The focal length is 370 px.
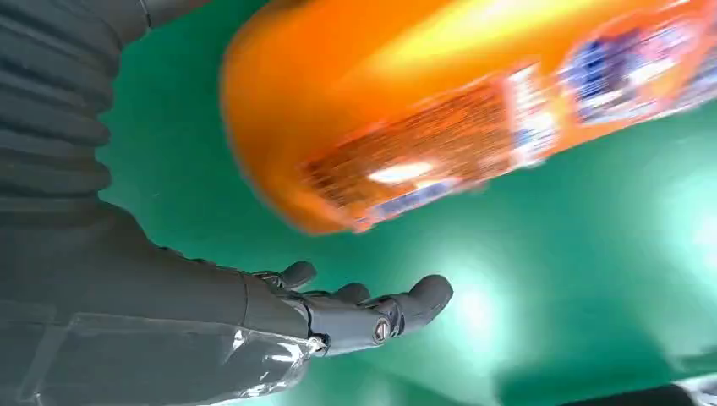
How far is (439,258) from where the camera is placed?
10.19 inches

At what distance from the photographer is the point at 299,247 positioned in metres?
0.254

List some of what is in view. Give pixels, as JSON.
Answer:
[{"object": "orange bottle", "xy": [440, 111]}]

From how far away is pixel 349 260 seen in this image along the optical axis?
0.261m
